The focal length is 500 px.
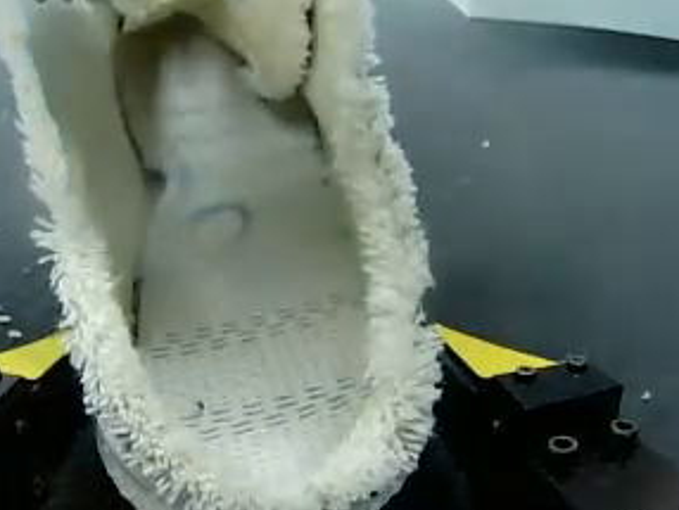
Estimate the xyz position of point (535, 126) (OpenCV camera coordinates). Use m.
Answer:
(0.099, -0.059, 0.231)

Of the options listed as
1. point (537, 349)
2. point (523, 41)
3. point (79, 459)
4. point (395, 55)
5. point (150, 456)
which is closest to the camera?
point (150, 456)

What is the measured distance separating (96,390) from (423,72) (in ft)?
0.790

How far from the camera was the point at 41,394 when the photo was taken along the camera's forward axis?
78 millimetres

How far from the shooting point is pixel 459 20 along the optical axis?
1.094 feet

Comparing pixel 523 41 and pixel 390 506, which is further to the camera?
pixel 523 41

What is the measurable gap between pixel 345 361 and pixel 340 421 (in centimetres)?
1.5

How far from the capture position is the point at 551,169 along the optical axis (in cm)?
20.7

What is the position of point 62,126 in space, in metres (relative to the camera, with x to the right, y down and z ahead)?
(-0.060, -0.026, 0.094)

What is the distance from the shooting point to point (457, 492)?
110 mm

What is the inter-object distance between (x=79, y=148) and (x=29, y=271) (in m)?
0.066

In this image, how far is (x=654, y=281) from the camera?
162 millimetres

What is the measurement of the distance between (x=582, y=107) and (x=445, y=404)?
0.217 meters

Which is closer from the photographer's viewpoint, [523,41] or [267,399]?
[267,399]

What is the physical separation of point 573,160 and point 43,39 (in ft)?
0.705

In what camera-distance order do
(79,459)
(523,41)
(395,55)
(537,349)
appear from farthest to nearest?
1. (523,41)
2. (395,55)
3. (537,349)
4. (79,459)

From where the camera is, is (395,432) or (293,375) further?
(293,375)

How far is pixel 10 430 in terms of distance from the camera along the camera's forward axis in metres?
0.067

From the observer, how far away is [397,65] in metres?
0.268

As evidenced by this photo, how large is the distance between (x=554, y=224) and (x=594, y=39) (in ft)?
0.835

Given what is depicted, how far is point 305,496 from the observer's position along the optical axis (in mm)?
85

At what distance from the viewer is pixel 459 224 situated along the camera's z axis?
0.583ft

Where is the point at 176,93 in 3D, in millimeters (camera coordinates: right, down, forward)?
(-47, -47, 136)
